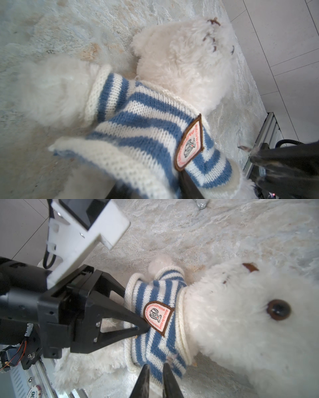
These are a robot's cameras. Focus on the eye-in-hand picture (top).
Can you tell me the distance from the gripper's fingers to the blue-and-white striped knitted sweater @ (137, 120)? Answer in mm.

47 mm in a straight line.

